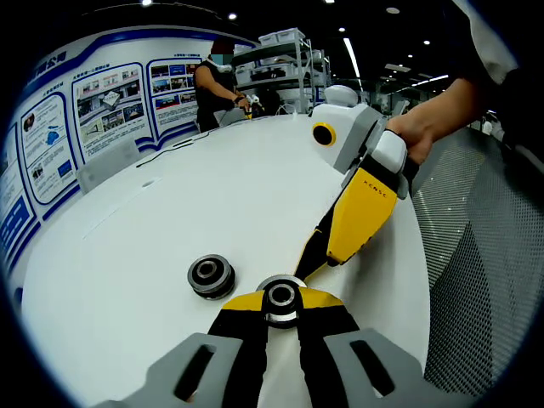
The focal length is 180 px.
Point <211, 207>: more than 40 cm from the lens or not? Yes or no?

No.

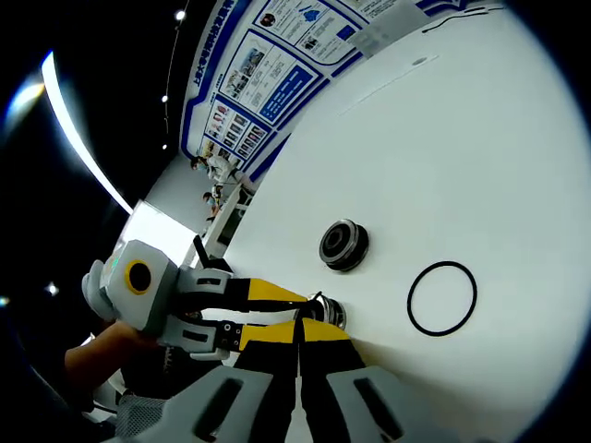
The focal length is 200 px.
Point <188, 250>: more than 200 cm from the lens or not? Yes or no?

Yes.

